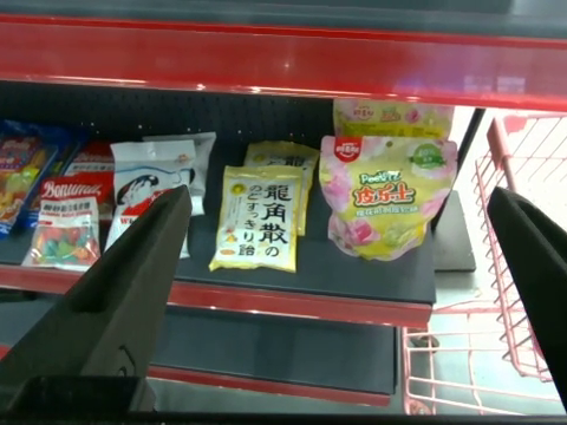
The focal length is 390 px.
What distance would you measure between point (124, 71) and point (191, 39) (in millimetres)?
51

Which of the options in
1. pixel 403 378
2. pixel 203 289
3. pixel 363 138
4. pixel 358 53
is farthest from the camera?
pixel 403 378

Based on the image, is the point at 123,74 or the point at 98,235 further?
the point at 98,235

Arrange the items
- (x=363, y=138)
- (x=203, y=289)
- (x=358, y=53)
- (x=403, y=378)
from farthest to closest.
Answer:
1. (x=403, y=378)
2. (x=203, y=289)
3. (x=363, y=138)
4. (x=358, y=53)

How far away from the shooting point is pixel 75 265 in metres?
0.618

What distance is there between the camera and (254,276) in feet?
1.956

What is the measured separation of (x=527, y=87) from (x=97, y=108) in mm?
718

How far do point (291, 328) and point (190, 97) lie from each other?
58.2cm

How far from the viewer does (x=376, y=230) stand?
1.820 feet

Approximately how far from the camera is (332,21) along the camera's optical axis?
0.748 feet

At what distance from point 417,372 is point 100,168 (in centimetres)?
81.5

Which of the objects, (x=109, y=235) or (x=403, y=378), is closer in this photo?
(x=109, y=235)

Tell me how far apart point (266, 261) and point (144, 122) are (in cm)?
37.1

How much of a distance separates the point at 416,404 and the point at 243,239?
59.5 cm

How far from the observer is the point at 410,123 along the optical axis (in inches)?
21.02

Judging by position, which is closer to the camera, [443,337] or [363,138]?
[363,138]

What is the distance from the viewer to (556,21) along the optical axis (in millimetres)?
216

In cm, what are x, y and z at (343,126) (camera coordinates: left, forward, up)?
(-8.5, 55.1, 12.2)

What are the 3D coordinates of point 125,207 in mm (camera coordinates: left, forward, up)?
(252, 634, 8)

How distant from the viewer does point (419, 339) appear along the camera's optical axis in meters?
0.952

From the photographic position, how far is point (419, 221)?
1.803ft

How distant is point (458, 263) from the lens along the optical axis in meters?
1.092

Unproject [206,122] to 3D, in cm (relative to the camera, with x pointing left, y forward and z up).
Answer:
(14.2, 72.1, 16.6)
